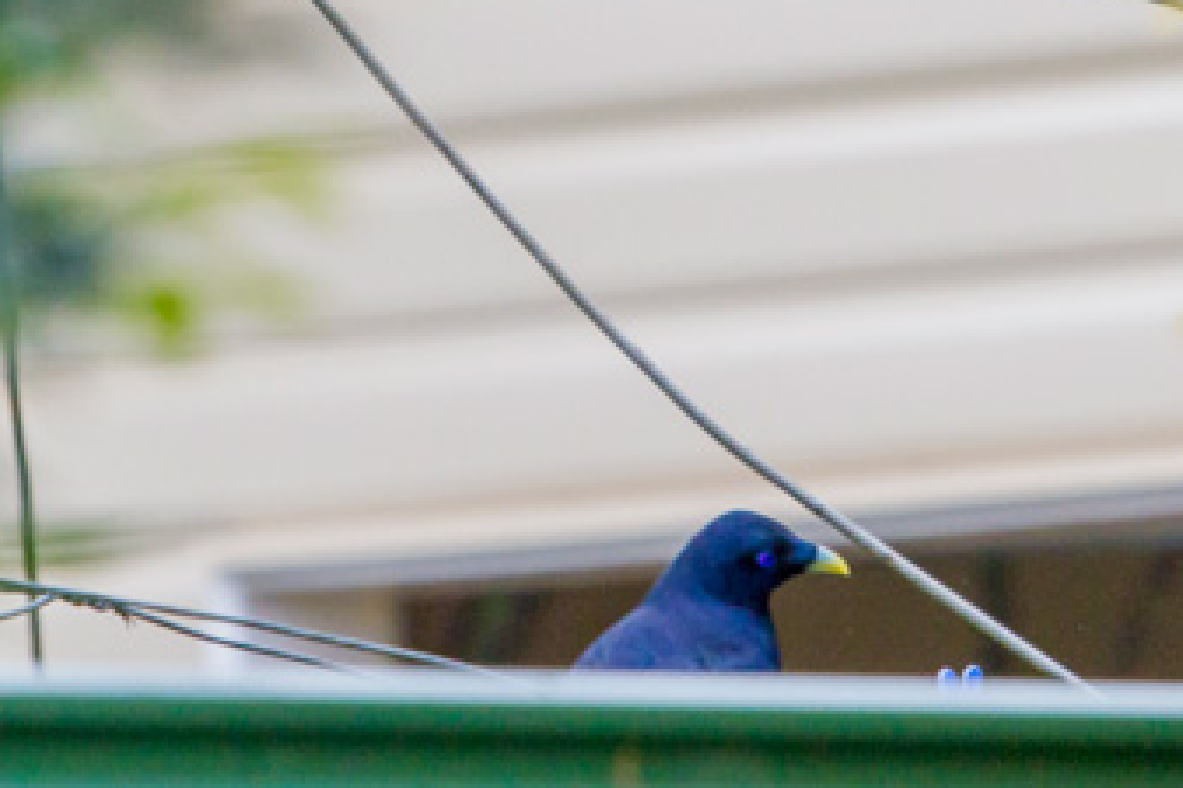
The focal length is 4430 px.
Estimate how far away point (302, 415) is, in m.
2.891
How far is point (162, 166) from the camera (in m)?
1.169
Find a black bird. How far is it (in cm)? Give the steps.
Location: (712, 604)
Opposite edges: (579, 667), (806, 541)
Size in the image = √((806 − 579)² + (667 − 541)²) = 260 px
True size ≈ 16.5 cm
Distance from the camera = focal length × true size / size in the image = 4430 × 16.5 / 260 = 281.1 cm
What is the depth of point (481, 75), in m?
2.911
